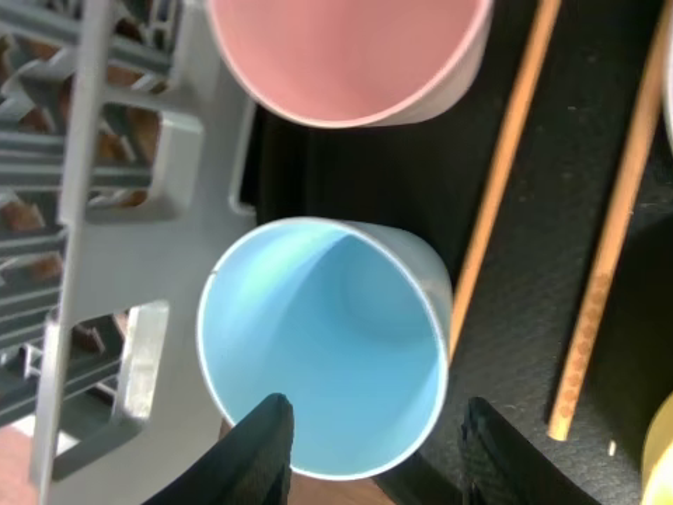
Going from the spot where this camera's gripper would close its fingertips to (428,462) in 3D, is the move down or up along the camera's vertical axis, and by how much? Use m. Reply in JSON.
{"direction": "down", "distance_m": 0.064}

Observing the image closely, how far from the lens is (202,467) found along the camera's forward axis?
2.56 inches

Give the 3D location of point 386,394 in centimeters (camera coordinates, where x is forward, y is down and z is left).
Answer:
(15.8, 5.0, -1.8)

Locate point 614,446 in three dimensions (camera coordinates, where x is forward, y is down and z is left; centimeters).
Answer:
(17.9, 8.1, -11.6)

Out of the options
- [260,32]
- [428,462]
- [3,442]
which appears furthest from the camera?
[3,442]

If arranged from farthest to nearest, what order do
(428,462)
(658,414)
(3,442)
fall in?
1. (3,442)
2. (428,462)
3. (658,414)

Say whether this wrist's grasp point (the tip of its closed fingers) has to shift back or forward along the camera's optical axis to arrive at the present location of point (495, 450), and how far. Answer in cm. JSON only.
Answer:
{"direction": "back", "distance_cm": 2.7}

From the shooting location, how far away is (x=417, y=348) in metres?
0.19

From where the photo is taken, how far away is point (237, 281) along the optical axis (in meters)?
0.14

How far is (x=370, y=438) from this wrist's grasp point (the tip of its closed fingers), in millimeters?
49

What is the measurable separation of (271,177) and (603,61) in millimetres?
140

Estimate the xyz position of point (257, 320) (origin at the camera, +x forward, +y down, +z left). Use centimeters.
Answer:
(15.6, 2.3, 2.6)

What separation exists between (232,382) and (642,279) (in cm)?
15.6

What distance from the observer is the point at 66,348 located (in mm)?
151

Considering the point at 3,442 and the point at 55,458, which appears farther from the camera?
the point at 3,442

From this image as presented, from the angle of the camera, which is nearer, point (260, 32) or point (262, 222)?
point (260, 32)

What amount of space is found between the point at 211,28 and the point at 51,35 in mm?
63

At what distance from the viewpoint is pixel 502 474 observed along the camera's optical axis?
0.209 ft

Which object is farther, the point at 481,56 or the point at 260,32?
the point at 481,56

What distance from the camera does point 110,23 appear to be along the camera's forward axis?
0.12 m

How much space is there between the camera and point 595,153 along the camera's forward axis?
0.17 m

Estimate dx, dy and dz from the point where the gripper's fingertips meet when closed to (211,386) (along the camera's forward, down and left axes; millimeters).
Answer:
(48, 6, 46)

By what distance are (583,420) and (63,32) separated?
255 mm

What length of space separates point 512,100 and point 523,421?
135mm

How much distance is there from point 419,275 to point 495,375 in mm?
96

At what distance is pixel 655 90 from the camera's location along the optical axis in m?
0.15

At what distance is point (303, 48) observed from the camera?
0.14 m
